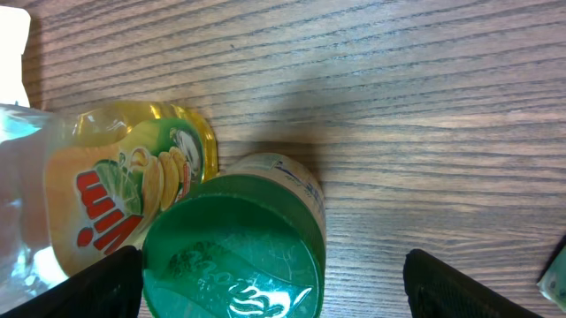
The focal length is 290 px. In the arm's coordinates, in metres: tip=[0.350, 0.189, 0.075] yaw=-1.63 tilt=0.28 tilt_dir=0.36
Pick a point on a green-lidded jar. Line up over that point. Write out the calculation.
Green-lidded jar: at (234, 246)
Where the gripper would land: (279, 263)
Error right in the picture ≈ -0.014 m
Error up in the picture ≈ 0.005 m
Picture right, in the arm's axes = (cos(yaw), sin(yaw)) = (cos(-1.63), sin(-1.63)) = (-0.059, -0.998)
Picture up, in the arm's axes = (-sin(yaw), cos(yaw)) = (0.998, -0.059)
Move = error right × picture right + error up × picture up = -0.014 × (-0.059, -0.998) + 0.005 × (0.998, -0.059) = (0.006, 0.014) m
New position = tip + move = (0.350, 0.189) + (0.006, 0.014) = (0.356, 0.203) m
Length of the move = √(0.006² + 0.014²) = 0.015 m
Lined up before moving (within 0.02 m)? 0.015 < 0.02, so yes
